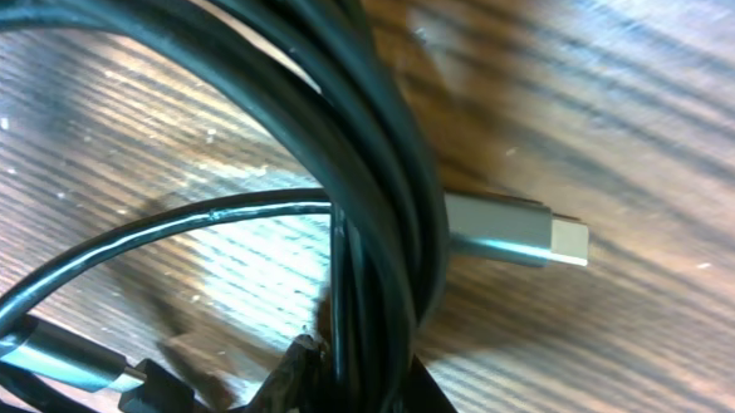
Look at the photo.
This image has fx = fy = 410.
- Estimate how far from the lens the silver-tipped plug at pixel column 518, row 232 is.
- About 7.6 cm
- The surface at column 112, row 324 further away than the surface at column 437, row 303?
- Yes
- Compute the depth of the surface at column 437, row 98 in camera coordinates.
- About 7.3 cm
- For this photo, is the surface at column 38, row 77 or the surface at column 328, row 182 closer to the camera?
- The surface at column 328, row 182
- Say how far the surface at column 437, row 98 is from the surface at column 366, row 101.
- About 1.7 cm
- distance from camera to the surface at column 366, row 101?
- About 6.3 cm
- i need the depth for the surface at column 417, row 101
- About 7.4 cm
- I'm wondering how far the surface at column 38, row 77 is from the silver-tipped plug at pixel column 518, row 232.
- About 10.6 cm
